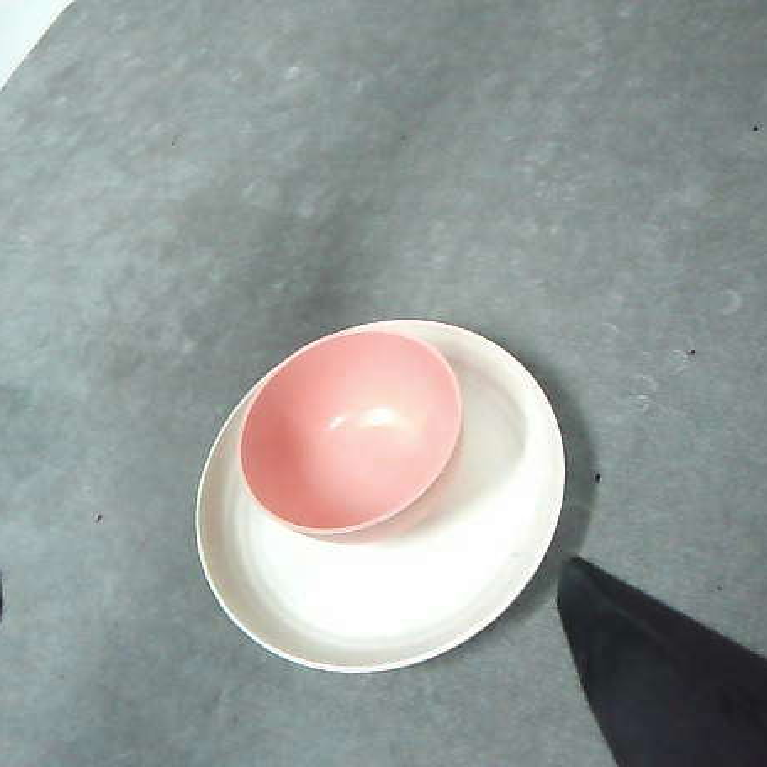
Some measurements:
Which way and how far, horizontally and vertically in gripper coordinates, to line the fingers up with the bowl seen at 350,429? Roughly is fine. 4 cm right, then 11 cm down
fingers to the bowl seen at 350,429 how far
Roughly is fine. About 33 cm
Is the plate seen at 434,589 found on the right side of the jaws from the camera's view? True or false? True
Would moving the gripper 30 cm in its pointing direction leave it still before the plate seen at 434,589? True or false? False
